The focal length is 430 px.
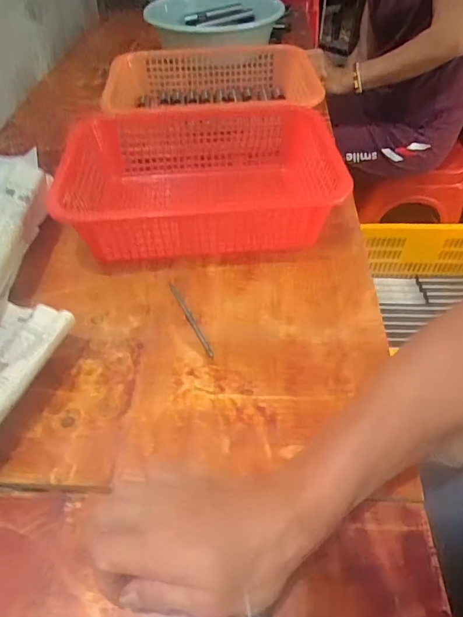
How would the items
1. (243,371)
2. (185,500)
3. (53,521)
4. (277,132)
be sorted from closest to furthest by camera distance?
(185,500) → (53,521) → (243,371) → (277,132)

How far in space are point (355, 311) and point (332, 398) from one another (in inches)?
4.60

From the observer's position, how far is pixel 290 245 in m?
0.525

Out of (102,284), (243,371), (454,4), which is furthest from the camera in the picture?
(454,4)

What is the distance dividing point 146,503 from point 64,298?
274mm

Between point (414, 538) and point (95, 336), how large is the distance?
34.0 centimetres

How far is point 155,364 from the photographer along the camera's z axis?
0.431 meters

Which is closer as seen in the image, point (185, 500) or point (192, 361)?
point (185, 500)

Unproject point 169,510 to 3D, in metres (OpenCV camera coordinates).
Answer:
(-0.042, 0.135, 0.289)

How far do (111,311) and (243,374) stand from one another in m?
0.166

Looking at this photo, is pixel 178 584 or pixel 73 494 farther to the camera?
pixel 73 494

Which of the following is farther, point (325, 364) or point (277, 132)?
point (277, 132)

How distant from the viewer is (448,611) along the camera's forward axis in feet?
0.946

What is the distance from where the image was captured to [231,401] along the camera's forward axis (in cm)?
40.3

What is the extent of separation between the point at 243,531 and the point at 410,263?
1019 mm

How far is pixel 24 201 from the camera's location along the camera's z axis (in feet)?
1.572

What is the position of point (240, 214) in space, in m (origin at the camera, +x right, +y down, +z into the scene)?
(0.010, -0.101, 0.462)

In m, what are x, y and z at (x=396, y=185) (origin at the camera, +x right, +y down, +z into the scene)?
(0.388, -0.290, 1.016)

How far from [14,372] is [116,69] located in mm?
562

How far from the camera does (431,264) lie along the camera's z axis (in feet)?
3.737

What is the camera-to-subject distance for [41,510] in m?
0.338

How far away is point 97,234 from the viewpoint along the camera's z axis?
46.5 cm

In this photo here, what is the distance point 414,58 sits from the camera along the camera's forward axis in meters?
0.771
